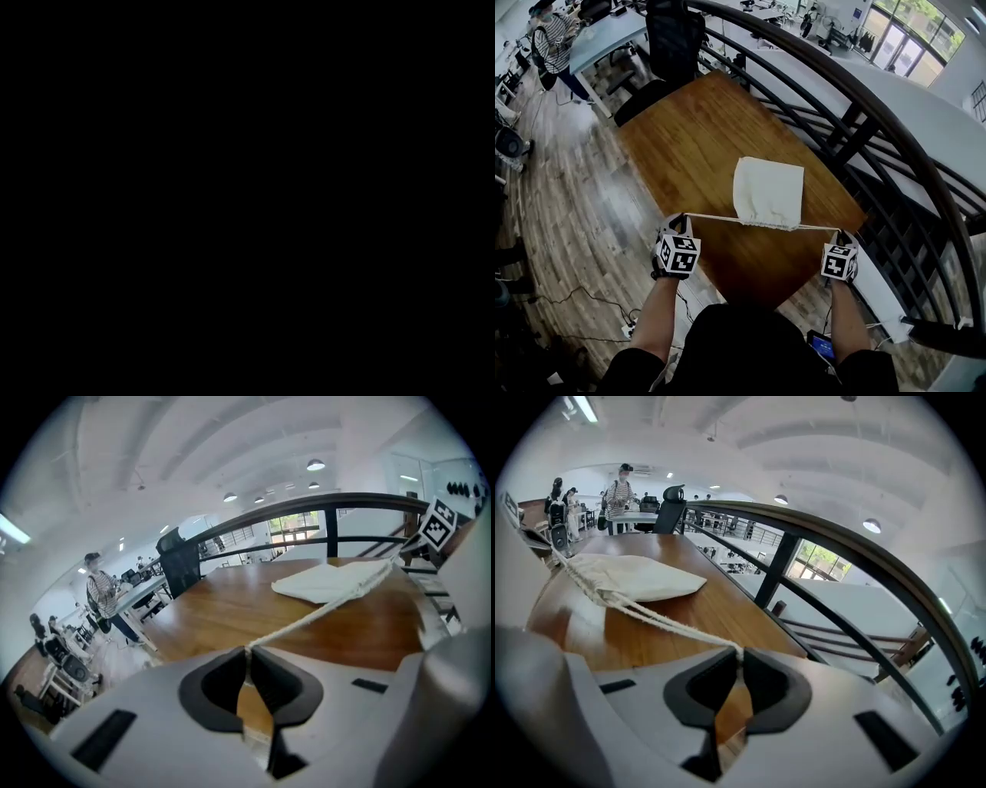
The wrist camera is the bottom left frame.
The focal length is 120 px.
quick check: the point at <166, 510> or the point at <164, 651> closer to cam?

The point at <164, 651> is nearer the lens.

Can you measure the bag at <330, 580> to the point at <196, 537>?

I get 37.8 inches.

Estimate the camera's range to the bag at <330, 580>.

Approximately 12.3 inches.

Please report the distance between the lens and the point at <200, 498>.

I'd estimate 146.5 inches.

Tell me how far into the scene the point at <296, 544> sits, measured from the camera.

I'd say 24.5 inches.

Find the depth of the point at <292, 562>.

Roughly 20.5 inches.

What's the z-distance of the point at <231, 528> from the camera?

About 27.8 inches.

